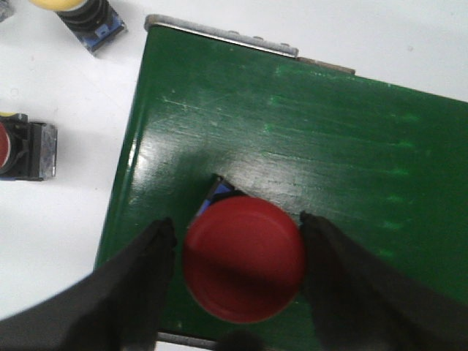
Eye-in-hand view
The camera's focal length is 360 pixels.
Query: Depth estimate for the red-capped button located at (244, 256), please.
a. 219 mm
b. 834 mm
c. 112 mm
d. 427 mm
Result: c.
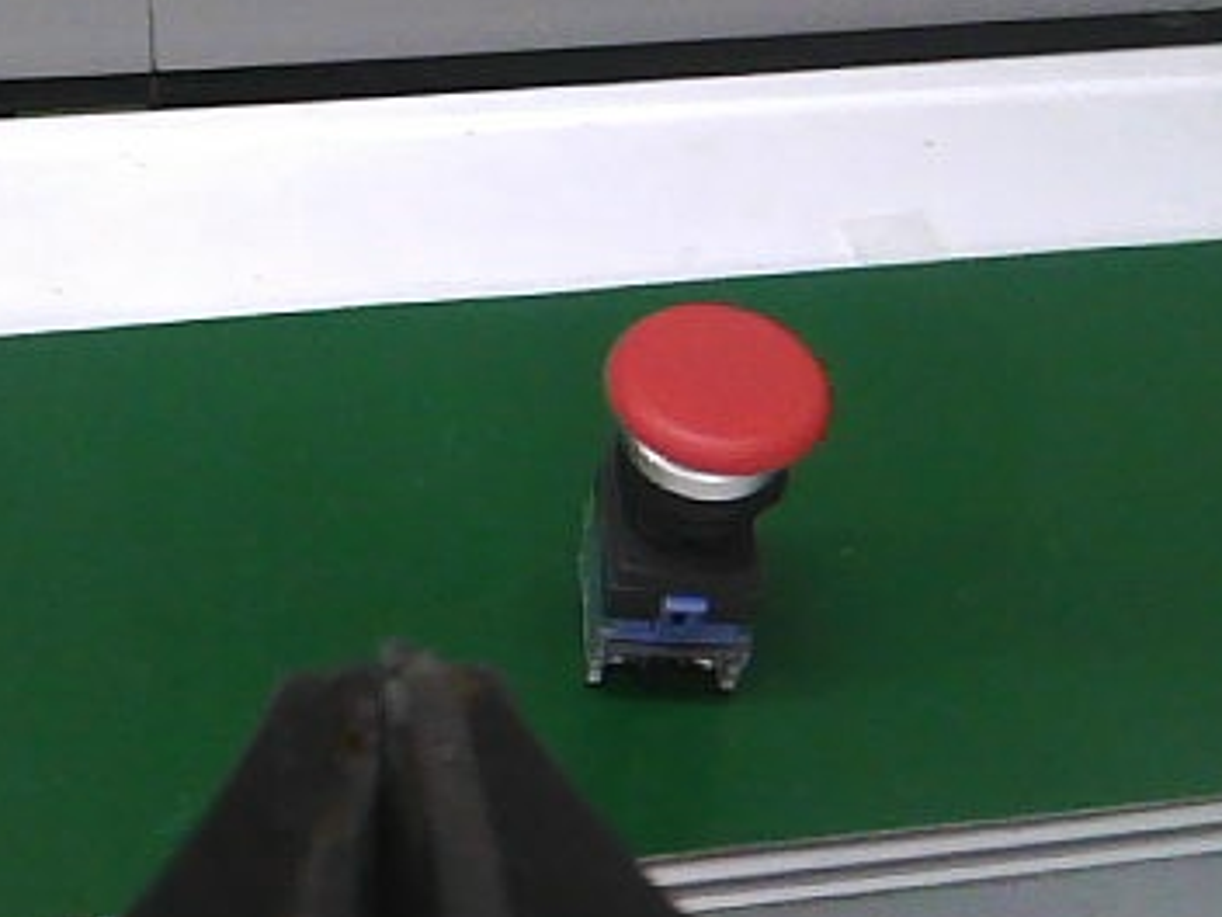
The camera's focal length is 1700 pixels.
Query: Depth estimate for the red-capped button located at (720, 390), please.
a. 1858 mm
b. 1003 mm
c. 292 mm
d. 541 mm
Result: c.
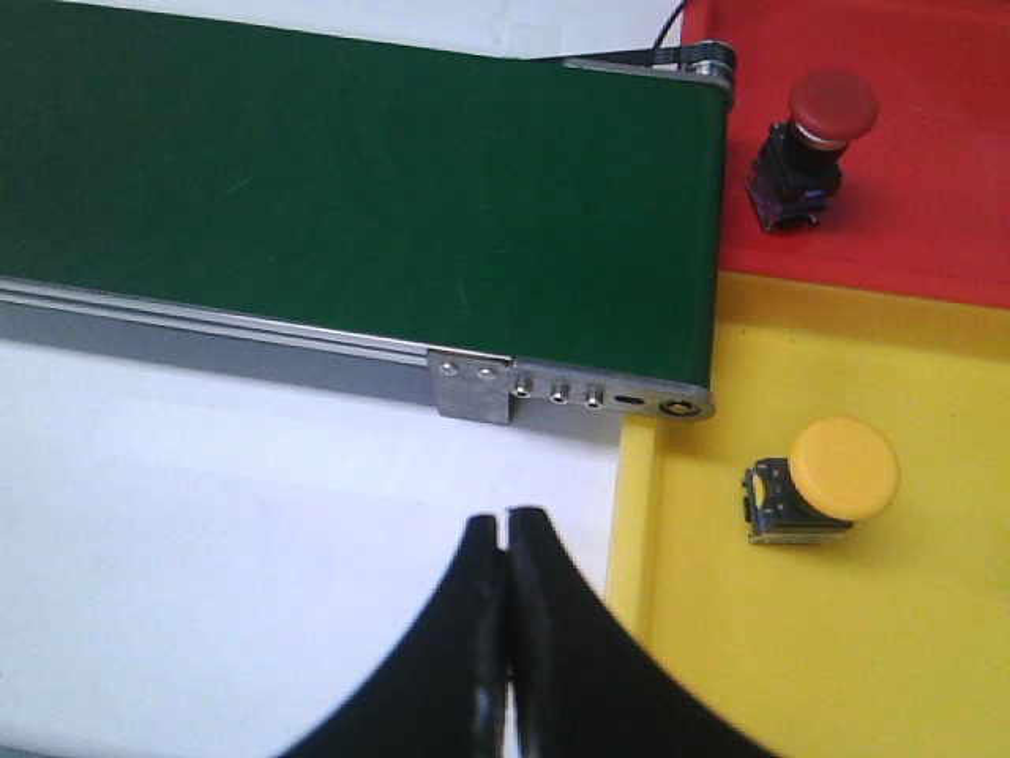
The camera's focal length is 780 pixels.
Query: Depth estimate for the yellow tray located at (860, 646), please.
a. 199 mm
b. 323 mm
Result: b.
